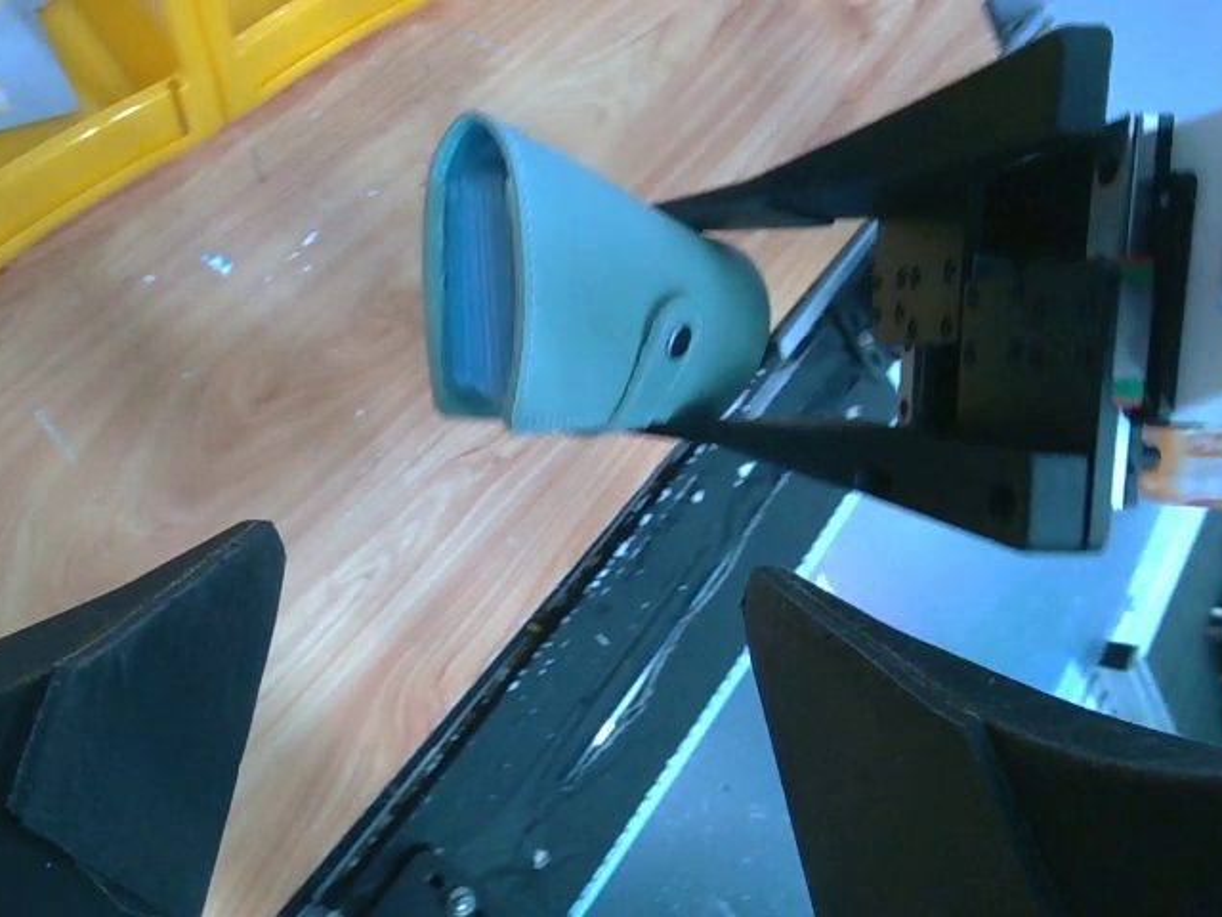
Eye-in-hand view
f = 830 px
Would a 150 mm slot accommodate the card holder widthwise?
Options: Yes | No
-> Yes
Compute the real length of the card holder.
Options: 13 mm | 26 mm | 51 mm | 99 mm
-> 99 mm
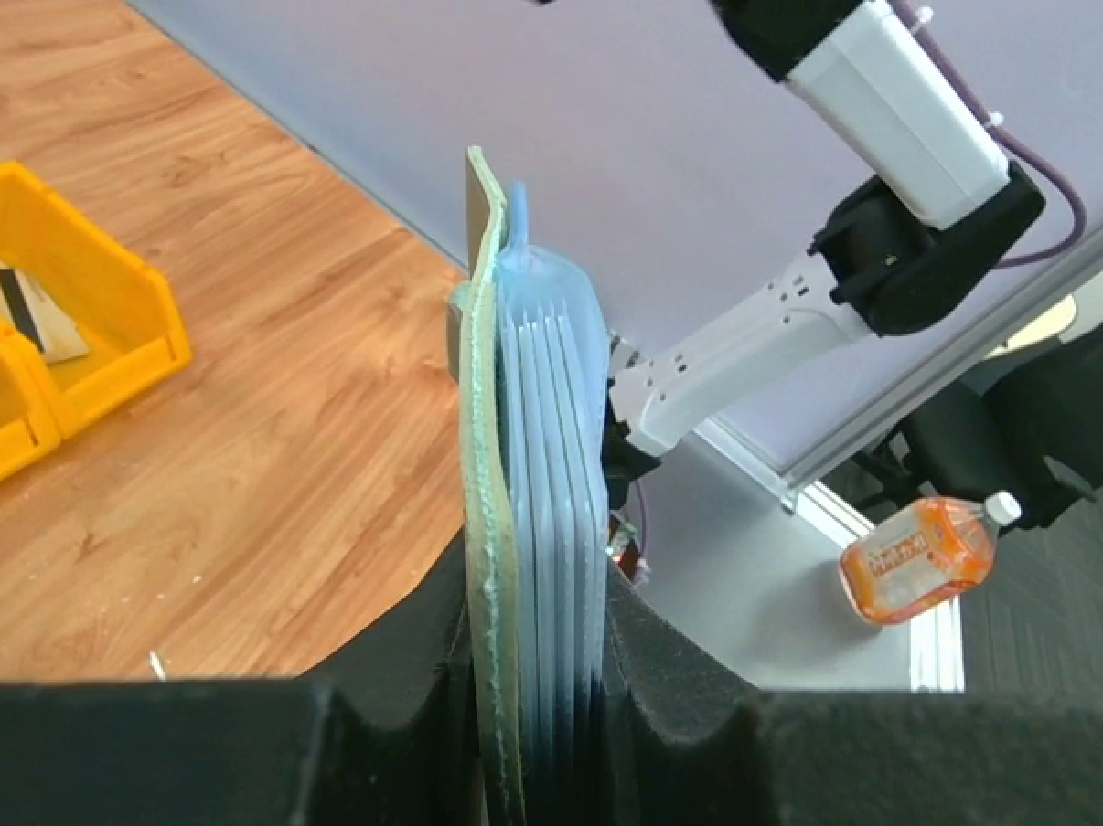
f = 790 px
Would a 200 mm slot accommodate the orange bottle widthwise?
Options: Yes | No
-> Yes
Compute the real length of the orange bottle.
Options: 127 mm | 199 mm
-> 199 mm
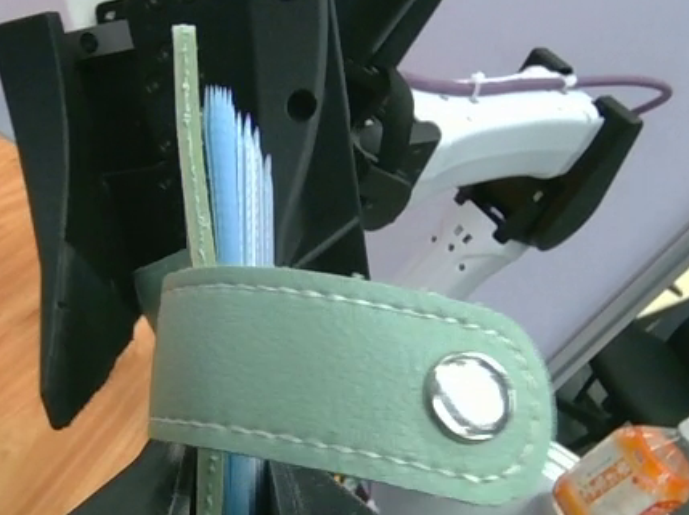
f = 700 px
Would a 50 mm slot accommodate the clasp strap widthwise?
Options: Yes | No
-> Yes
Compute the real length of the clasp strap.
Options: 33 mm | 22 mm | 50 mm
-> 50 mm
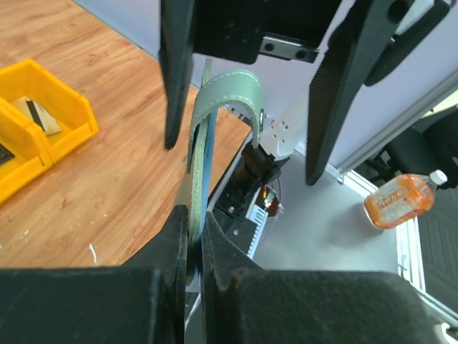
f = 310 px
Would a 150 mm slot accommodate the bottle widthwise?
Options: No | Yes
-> Yes
